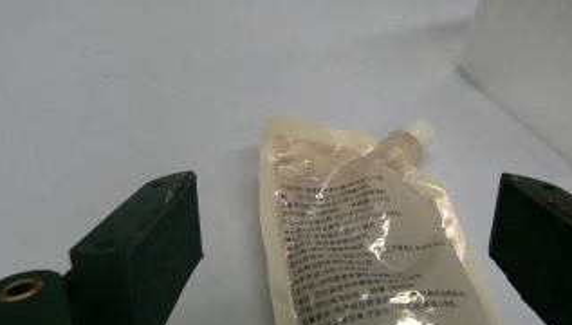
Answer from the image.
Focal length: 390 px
Q: Find the distance between the spot at pixel column 316, row 316 and the camera.
A: 146 mm.
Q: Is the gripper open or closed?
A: It is open.
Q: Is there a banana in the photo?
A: No, there is no banana in the photo.
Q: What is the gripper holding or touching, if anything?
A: The gripper does not appear to be holding or touching anything.
